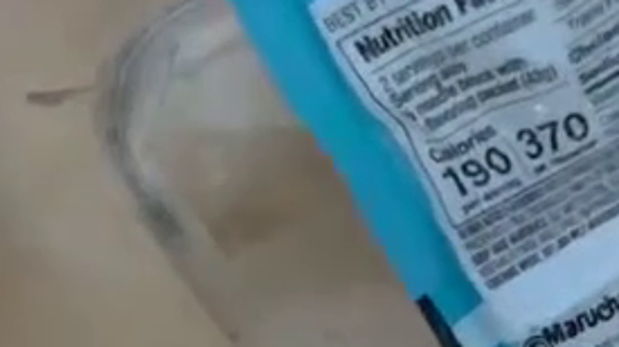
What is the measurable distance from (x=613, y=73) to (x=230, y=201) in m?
0.077

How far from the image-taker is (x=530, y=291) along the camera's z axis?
0.366 ft

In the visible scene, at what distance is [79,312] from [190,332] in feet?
0.072

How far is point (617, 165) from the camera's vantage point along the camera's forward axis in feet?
0.358

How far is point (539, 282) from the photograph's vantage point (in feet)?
0.365

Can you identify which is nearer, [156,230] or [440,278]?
[440,278]

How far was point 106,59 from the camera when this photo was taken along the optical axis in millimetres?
147

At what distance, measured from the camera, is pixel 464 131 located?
0.113 meters

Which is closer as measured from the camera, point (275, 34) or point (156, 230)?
point (275, 34)

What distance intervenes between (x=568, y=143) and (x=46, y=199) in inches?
3.92

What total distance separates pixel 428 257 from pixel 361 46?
34mm

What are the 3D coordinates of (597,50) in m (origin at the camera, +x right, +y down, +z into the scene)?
(0.044, -0.019, 0.108)

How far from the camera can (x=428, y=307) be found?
11.2 cm

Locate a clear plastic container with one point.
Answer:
[163, 107]

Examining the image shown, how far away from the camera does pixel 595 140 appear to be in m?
0.110

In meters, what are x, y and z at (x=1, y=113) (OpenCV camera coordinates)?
(-0.057, -0.010, 0.149)

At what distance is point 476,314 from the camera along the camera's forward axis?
0.112 metres
